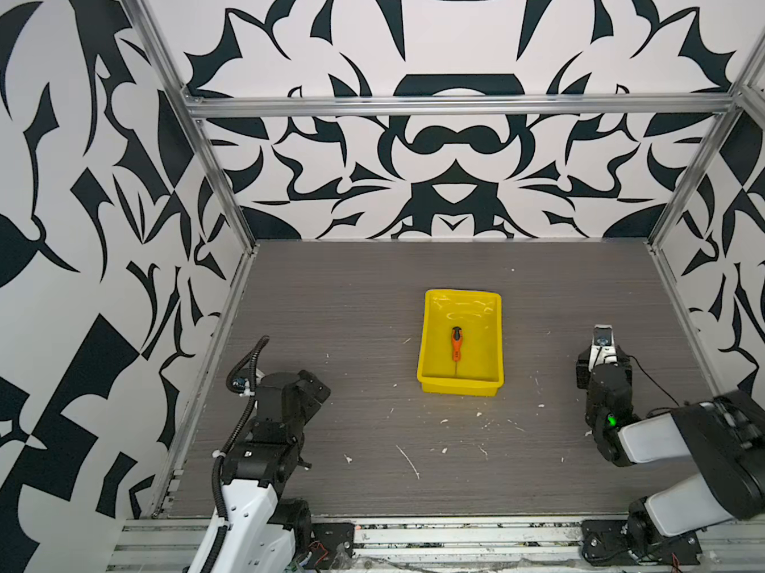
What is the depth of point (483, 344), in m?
1.065
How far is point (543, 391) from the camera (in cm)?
94.7
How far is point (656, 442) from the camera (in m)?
0.607
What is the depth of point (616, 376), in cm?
71.9
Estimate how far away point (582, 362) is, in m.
0.863
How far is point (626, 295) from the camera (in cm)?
112.7
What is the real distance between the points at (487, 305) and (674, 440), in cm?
54.7
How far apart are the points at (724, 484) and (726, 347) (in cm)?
62.3
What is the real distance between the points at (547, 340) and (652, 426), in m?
0.432
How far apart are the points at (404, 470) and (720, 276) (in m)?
0.834
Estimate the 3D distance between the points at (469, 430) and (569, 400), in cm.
22.8
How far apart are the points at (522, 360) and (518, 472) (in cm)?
22.1
